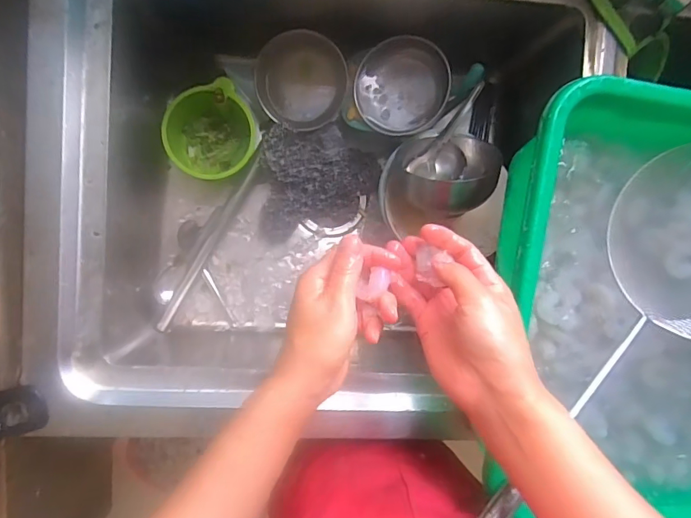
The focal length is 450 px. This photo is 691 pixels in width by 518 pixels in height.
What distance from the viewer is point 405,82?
593 millimetres

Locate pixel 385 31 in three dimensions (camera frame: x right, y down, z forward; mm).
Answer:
(53, -310, 612)

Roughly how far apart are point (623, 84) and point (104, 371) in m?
0.55

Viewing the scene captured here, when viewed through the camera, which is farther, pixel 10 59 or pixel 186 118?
pixel 186 118

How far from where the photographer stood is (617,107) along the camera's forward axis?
0.40 metres

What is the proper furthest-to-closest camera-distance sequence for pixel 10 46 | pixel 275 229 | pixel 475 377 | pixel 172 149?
pixel 275 229 → pixel 172 149 → pixel 10 46 → pixel 475 377

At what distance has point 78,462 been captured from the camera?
1.765 feet

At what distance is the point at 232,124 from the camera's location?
0.63m

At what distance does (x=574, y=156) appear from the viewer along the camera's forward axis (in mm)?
420

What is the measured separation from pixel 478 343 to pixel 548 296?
169 mm

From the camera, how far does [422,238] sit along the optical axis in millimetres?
363

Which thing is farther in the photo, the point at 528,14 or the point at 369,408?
the point at 528,14

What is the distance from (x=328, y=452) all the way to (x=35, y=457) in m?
0.31

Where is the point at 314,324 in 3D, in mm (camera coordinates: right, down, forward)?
(-23, 46, 316)

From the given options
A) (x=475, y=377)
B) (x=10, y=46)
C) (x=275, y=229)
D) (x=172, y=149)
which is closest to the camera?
(x=475, y=377)

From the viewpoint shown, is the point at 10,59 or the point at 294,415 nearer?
the point at 294,415

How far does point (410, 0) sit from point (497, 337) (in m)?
0.48

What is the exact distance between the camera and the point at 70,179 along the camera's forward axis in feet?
1.40

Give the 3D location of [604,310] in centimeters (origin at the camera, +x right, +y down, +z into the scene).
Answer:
(24.4, 4.9, 43.8)

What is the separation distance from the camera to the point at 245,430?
0.969 feet

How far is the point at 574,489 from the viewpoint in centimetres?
28.0

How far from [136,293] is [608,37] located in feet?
2.02

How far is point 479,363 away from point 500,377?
1.5 centimetres
